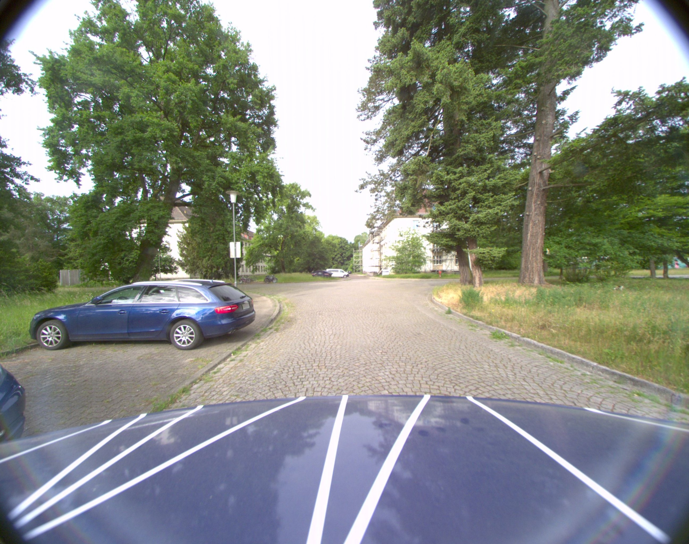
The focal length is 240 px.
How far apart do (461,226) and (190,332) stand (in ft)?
40.1

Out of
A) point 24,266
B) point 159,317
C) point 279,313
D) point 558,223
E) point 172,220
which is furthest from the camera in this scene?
point 24,266

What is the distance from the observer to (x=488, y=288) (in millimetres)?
12611

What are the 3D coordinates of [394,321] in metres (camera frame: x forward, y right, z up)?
(7.92, 1.61, -1.53)

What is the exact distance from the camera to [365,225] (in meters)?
18.5

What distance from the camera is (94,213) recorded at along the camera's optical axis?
20201mm

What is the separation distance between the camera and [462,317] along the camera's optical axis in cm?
804

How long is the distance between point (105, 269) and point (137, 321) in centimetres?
2122

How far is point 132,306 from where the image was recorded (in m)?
5.00

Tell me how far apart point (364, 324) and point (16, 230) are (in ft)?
74.9

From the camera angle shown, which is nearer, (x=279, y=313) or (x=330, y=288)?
(x=279, y=313)

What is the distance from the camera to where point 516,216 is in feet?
50.4

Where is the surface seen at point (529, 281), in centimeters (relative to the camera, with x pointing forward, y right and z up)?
(1231, 936, -35)

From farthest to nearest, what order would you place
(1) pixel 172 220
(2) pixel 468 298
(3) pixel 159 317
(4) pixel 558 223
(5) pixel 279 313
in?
(1) pixel 172 220 → (4) pixel 558 223 → (5) pixel 279 313 → (2) pixel 468 298 → (3) pixel 159 317

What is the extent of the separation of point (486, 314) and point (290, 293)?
14.0 meters

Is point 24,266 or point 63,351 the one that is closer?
point 63,351

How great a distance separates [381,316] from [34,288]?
83.7 feet

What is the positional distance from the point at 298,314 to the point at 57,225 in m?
90.4

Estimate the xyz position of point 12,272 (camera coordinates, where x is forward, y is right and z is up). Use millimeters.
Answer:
(16764, -23088, 133)

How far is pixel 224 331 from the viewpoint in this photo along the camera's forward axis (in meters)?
5.02

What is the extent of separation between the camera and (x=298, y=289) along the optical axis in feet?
71.9

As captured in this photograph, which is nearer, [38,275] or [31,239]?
[38,275]

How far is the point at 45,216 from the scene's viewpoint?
5870cm
